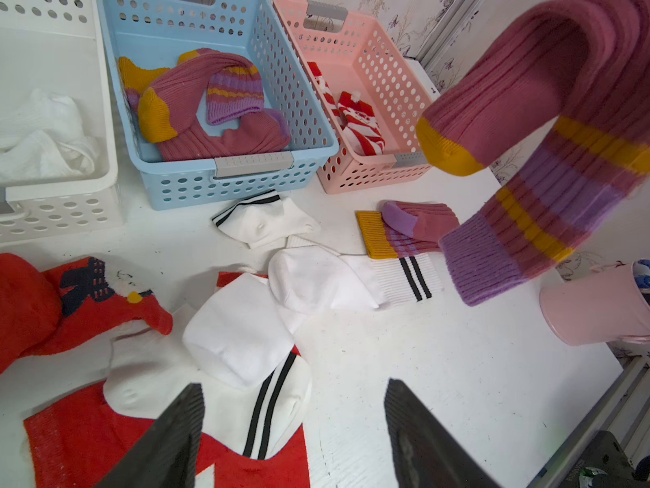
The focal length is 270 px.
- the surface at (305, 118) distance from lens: 0.35 meters.
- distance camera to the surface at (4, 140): 0.20 meters.
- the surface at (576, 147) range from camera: 0.16 meters.
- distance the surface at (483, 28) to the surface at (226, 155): 0.68 meters.
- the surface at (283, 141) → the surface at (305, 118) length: 0.04 meters.
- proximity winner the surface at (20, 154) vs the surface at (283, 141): The surface at (20, 154).
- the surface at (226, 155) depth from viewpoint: 0.30 meters.
